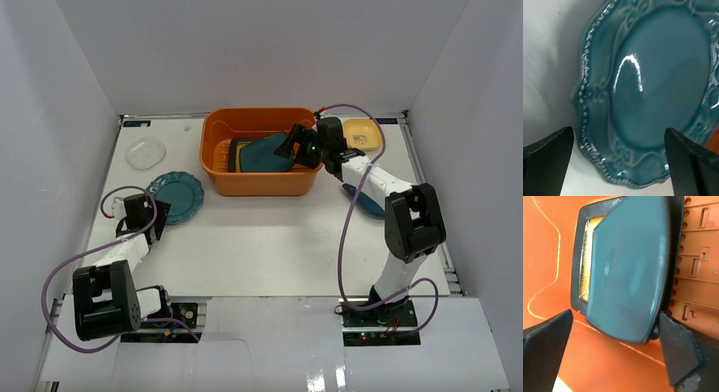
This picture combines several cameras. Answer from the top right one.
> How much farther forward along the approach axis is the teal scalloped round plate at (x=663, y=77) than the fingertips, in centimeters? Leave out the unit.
5.7
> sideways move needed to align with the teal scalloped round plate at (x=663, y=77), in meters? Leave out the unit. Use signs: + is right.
+0.042
